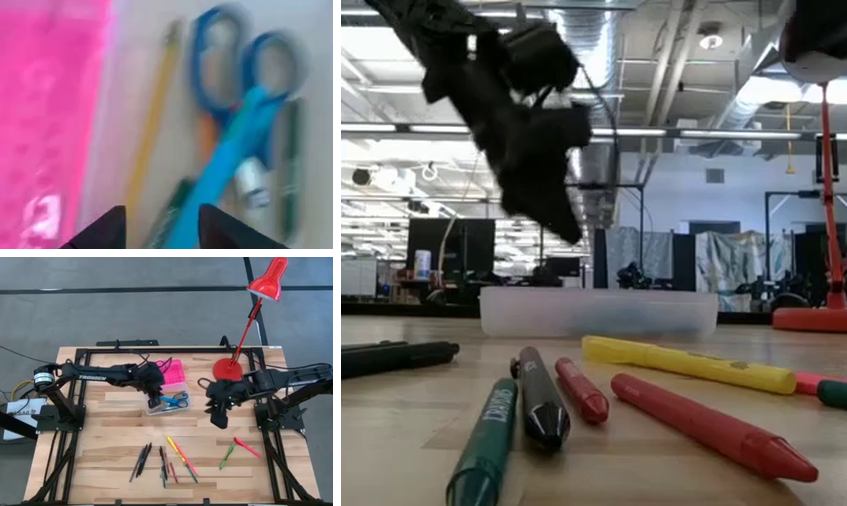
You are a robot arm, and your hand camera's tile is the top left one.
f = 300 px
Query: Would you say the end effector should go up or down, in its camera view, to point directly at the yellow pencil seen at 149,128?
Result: Direction: up.
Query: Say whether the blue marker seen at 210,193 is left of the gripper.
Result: No
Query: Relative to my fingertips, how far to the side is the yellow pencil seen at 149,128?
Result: Something like 0.3 cm left.
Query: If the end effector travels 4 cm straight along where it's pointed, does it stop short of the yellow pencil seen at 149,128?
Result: Yes
